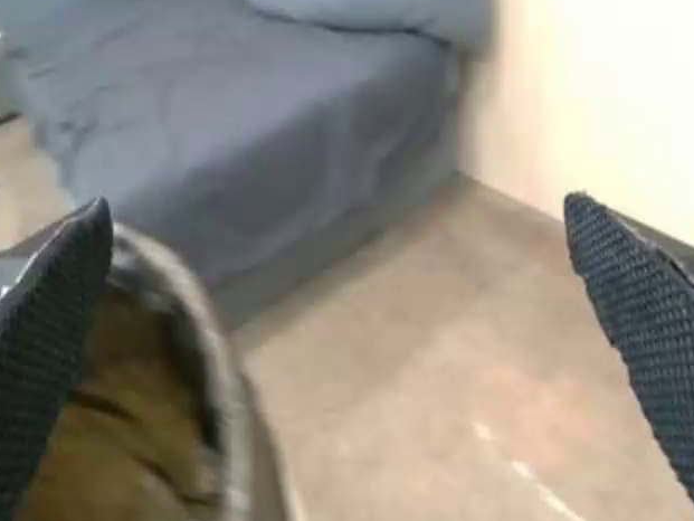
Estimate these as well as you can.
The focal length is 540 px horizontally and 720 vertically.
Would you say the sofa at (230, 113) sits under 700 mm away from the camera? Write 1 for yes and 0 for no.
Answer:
0
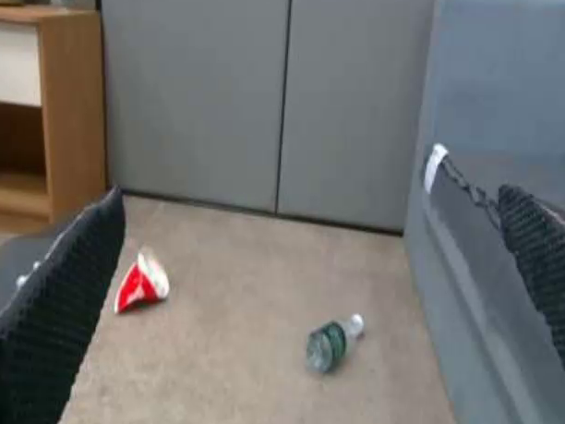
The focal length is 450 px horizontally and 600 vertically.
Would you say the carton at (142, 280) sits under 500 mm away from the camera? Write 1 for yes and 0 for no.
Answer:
0
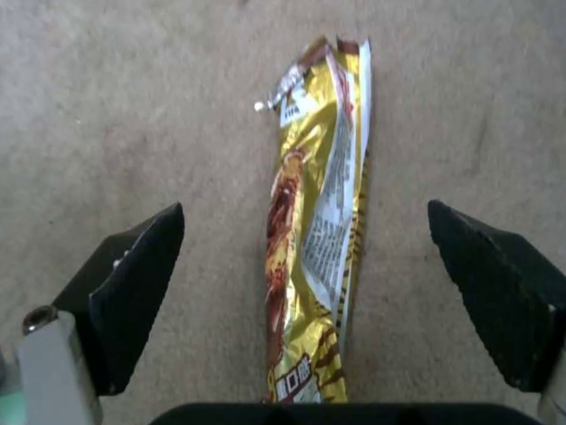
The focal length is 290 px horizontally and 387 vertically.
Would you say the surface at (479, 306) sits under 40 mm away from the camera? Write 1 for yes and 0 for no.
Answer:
0
